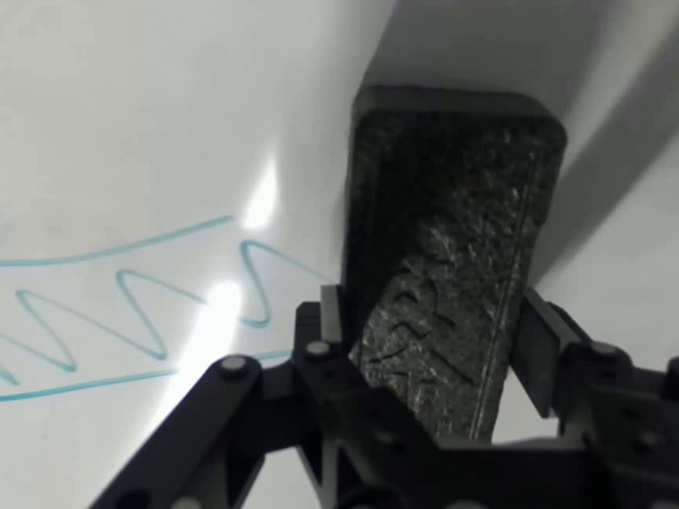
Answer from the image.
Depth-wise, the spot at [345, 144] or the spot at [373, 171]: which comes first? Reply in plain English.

When the spot at [345, 144] and the spot at [373, 171] are compared by distance to the camera, the closer is the spot at [373, 171].

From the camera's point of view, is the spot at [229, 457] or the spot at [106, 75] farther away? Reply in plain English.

Of the spot at [106, 75] and the spot at [229, 457], the more distant from the viewpoint is the spot at [106, 75].

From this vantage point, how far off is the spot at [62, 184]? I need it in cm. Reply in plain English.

The spot at [62, 184] sits 16.9 cm from the camera.

